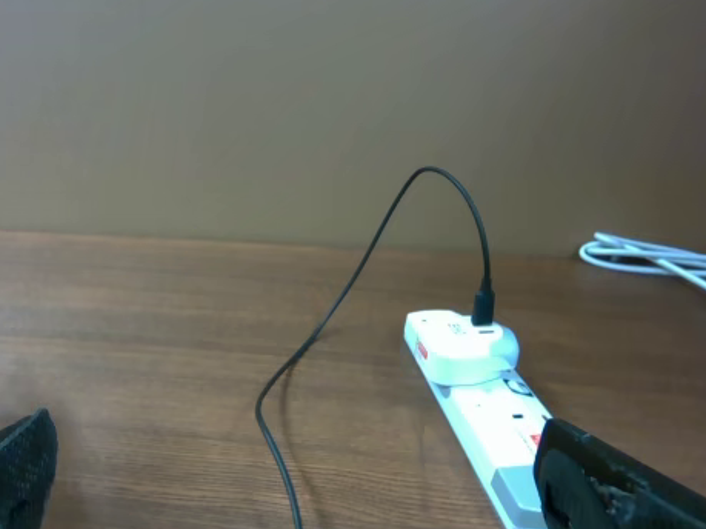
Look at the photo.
<question>Which direction, right or left, in the camera's frame, would you tell someone to slide the white adapter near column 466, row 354 so it sits level with the gripper side to side? Format: JSON</question>
<answer>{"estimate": "left"}</answer>
<question>To push the white adapter away from the gripper, which side of it should your hand go on, right or left, as seen from the camera? Format: JSON</question>
<answer>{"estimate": "left"}</answer>
